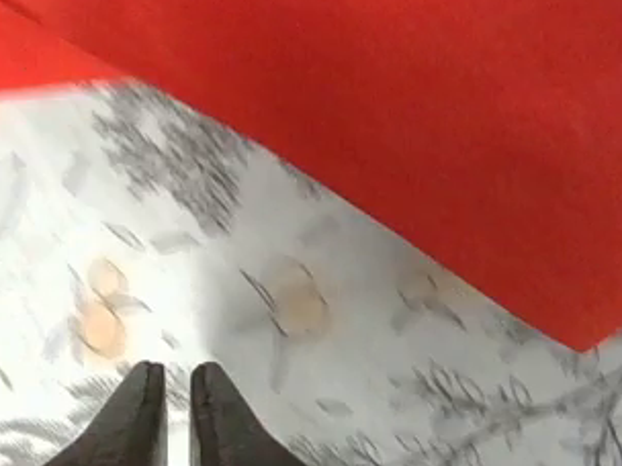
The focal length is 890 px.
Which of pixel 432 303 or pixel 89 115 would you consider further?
pixel 89 115

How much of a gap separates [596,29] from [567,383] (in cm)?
5.3

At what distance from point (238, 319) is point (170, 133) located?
37 mm

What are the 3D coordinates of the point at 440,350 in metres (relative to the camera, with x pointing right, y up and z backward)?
(0.021, -0.020, -0.150)

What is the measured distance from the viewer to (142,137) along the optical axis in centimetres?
16.9

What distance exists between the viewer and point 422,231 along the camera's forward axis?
142mm

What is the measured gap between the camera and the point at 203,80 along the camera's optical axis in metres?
0.144

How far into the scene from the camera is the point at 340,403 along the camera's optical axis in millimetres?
160

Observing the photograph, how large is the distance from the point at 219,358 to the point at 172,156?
0.040m

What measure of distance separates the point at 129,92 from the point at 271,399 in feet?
0.211

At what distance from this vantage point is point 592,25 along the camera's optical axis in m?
0.128

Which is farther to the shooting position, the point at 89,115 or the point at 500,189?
the point at 89,115

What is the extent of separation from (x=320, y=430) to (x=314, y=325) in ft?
0.065

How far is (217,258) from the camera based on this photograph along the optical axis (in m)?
0.166

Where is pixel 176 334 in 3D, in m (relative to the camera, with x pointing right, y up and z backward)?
(-0.027, -0.020, -0.174)

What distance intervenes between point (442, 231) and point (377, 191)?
1.2cm

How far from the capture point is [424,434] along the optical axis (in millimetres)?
154

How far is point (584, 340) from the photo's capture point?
0.451 feet

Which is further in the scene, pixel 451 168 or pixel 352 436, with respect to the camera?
pixel 352 436

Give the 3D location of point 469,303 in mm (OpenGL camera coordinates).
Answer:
(25, -12, -147)

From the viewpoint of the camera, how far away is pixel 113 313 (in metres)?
0.180
